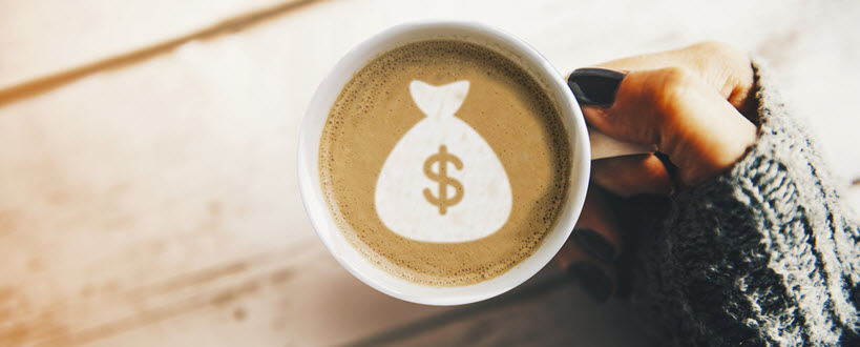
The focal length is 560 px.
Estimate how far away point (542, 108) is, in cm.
18.1
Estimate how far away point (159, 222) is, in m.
0.233
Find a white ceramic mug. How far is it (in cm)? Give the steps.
Location: (489, 41)
Edges: (300, 183), (647, 148)
Span in pixels = √((647 − 300)² + (183 − 148)²) = 349 px
True span ≈ 11.0 cm
Distance from the camera = focal length × true span / span in pixels = 560 × 11.0 / 349 = 17.7 cm
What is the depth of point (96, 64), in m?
0.234
